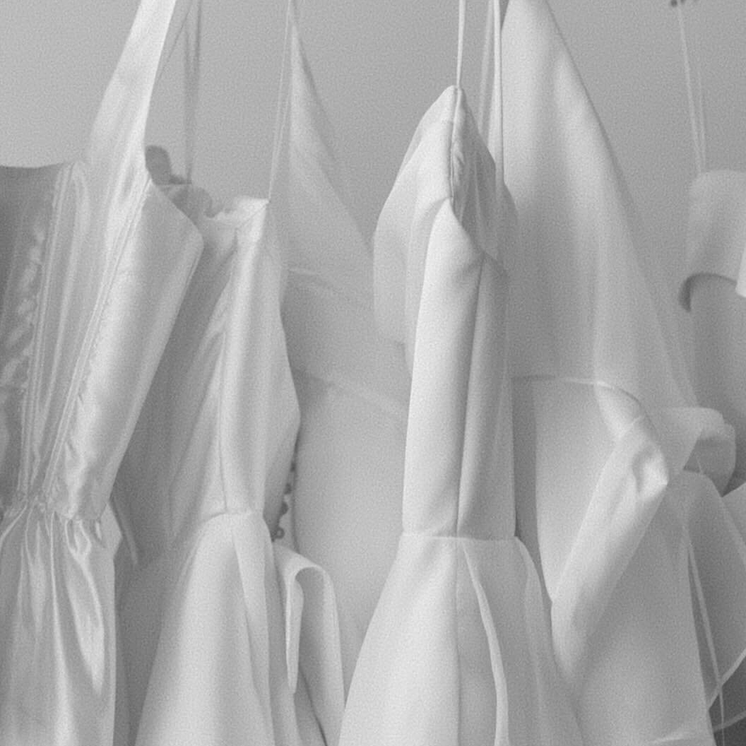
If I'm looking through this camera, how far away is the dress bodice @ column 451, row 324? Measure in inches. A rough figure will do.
Looks like 65 in.

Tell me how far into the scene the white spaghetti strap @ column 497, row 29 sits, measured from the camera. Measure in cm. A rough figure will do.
The camera is 178 cm from the white spaghetti strap @ column 497, row 29.

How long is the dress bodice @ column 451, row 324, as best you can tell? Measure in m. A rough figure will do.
I make the dress bodice @ column 451, row 324 about 0.32 m.

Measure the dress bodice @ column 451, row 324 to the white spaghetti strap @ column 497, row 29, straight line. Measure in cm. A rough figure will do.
Roughly 26 cm in a straight line.

